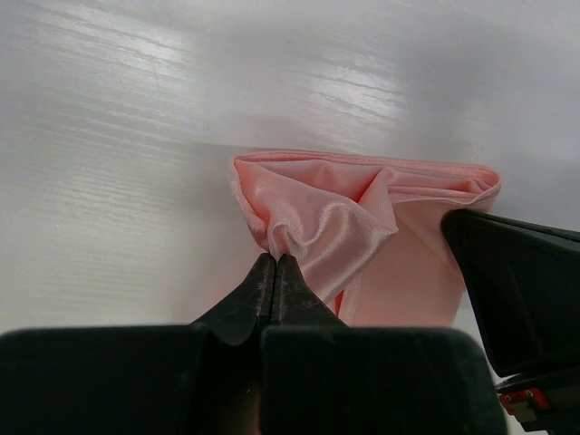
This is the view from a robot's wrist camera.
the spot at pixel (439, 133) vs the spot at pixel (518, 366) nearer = the spot at pixel (518, 366)
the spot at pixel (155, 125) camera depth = 6 inches
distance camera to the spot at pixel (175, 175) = 6 inches
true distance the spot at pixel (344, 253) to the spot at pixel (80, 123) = 5 inches
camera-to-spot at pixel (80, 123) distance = 6 inches
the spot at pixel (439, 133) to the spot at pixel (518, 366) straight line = 4 inches
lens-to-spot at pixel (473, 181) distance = 7 inches
